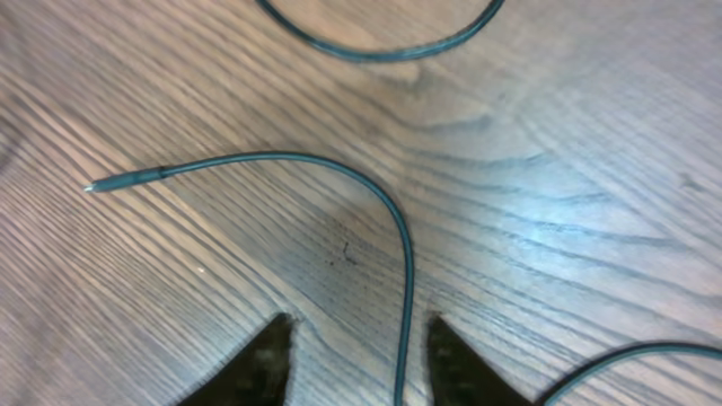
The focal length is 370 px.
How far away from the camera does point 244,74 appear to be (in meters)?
0.185

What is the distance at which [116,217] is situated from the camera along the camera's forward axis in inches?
7.76

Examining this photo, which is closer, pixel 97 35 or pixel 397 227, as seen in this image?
pixel 397 227

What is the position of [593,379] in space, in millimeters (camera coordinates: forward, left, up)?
(164, -105, -79)

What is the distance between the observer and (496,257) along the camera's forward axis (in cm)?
16.9

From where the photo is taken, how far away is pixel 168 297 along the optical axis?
193mm

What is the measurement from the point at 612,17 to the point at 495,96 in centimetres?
6.0

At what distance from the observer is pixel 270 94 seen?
0.183 meters

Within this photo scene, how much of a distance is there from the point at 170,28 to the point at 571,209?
218 millimetres

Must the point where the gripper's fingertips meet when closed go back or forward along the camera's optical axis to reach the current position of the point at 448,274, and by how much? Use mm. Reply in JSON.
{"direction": "forward", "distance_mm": 77}

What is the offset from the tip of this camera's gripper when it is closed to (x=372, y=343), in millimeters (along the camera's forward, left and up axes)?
(83, -6, -34)

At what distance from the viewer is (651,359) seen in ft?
0.526

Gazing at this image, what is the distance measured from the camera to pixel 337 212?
17.9cm

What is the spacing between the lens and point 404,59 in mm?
173

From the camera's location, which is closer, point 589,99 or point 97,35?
point 589,99

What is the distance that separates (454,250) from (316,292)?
70mm

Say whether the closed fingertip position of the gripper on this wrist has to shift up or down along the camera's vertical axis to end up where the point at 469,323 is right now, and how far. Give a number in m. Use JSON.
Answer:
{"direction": "down", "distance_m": 0.022}

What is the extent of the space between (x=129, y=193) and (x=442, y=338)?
187 millimetres

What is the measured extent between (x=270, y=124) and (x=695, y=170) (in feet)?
0.635

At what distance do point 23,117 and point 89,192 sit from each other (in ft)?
0.194

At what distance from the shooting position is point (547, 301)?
16.6 cm

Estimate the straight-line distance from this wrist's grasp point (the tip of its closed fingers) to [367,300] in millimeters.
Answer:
84

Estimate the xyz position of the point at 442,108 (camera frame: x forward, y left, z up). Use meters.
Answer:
(0.171, -0.038, 0.044)

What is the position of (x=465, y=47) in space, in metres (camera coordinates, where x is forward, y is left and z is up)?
(0.169, -0.048, 0.072)

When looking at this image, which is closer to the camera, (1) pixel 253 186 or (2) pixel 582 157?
(2) pixel 582 157
